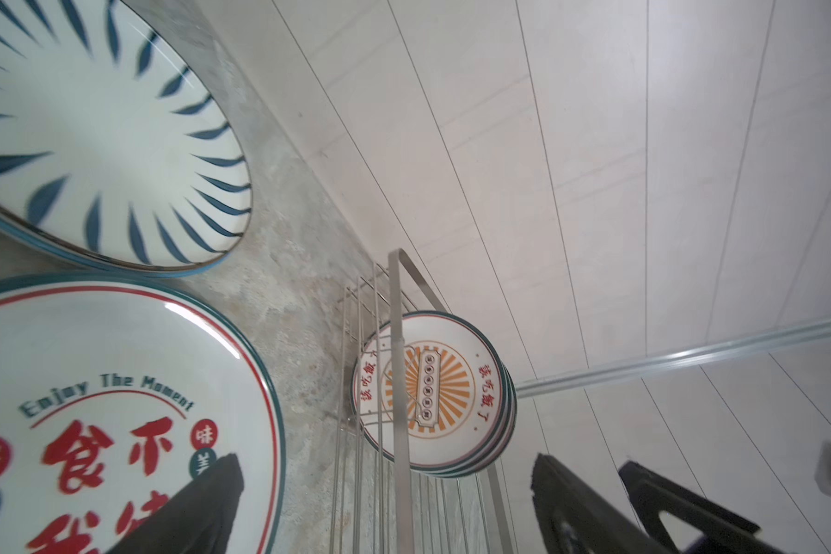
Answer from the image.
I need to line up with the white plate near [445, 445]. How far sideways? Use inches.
right by 2.6
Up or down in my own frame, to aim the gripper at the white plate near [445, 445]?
down
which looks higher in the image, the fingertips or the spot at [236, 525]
The fingertips.
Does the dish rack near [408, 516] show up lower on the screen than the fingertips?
Yes.
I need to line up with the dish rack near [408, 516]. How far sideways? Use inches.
right by 0.7
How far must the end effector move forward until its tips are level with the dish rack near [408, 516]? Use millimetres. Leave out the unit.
71
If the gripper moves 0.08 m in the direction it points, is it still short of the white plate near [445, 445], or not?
Yes.
